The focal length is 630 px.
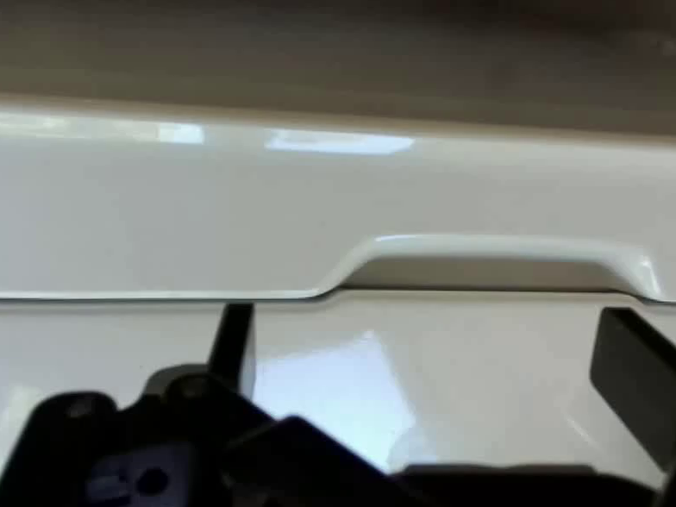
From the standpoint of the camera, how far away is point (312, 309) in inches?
10.77

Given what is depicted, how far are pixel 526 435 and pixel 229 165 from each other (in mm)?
211

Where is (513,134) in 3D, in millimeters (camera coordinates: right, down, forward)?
(70, -48, 258)

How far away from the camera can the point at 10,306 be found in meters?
0.246

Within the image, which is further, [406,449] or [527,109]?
[406,449]

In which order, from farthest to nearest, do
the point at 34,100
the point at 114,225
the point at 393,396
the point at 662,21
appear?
the point at 662,21 → the point at 393,396 → the point at 114,225 → the point at 34,100

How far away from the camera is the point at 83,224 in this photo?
0.236 meters

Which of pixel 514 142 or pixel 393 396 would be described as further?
pixel 393 396

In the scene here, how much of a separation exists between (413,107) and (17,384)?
20.4cm

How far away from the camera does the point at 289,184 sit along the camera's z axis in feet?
0.807

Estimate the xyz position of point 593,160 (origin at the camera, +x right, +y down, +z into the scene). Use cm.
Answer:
(10.6, -3.8, 26.9)

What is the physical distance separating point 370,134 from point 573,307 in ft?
0.436

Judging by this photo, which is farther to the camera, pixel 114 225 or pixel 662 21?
pixel 662 21

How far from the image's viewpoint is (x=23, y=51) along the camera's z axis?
0.905 feet

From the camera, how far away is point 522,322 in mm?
299

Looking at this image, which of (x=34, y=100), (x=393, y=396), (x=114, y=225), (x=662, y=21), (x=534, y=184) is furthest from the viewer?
(x=662, y=21)

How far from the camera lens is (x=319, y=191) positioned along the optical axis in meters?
0.250

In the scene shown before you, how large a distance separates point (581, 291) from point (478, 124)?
0.103 m

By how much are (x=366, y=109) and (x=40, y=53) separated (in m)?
0.147

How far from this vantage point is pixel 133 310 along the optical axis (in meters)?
0.257

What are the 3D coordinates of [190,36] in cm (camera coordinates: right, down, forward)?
(-8.4, -12.3, 35.7)

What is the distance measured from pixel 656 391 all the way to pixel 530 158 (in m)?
0.144

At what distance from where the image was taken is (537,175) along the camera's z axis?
0.267 m
